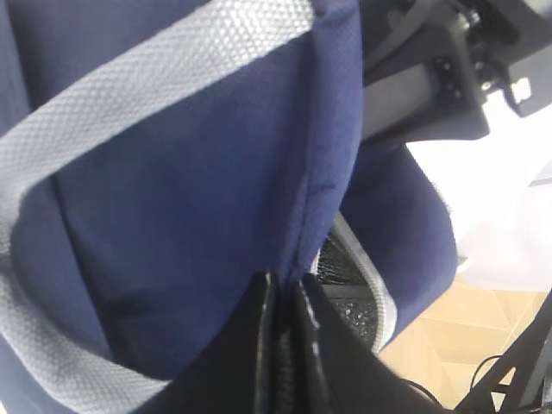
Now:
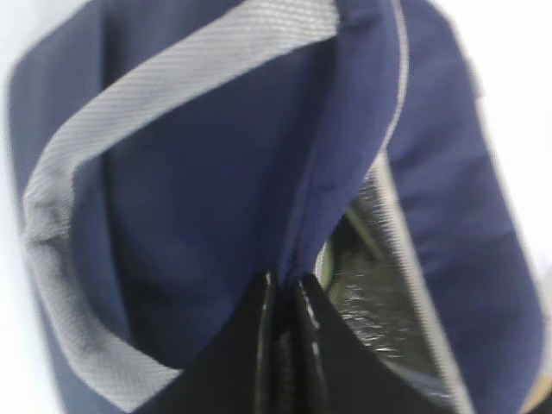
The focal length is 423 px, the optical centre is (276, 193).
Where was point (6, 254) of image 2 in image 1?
out of view
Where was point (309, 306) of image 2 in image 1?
on the gripper
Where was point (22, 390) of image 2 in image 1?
out of view
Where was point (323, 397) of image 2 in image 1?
on the gripper
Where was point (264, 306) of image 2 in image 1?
on the gripper
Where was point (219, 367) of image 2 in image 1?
on the gripper
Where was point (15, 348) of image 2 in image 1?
out of view
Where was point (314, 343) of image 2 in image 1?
on the gripper
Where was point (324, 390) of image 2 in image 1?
on the gripper
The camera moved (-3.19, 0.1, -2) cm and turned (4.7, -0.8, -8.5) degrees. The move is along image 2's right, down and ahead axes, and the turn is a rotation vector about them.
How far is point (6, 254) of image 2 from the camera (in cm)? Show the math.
Match in image 1: out of view, so can't triangulate
Estimated depth ≈ 25.1 cm
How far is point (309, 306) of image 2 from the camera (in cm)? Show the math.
Match in image 1: it moves with the camera, so can't triangulate
Estimated depth ≈ 9.8 cm
